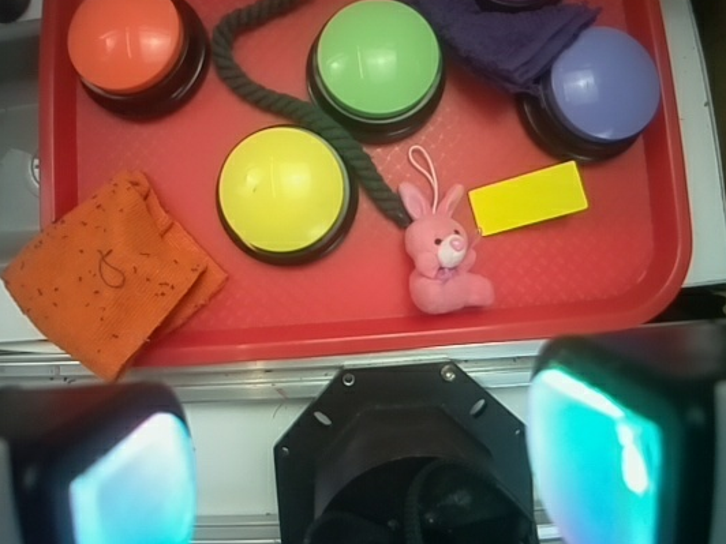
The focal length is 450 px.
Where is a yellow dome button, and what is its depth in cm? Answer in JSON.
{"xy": [284, 188], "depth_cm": 26.1}
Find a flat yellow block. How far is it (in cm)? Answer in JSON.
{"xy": [528, 198], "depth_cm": 28.0}
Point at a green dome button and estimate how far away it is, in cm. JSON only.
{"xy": [375, 57], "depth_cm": 26.5}
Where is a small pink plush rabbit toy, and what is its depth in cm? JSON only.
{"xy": [440, 255], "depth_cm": 26.0}
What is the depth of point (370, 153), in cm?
29.8
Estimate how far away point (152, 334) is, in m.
0.27
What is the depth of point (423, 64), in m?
0.27
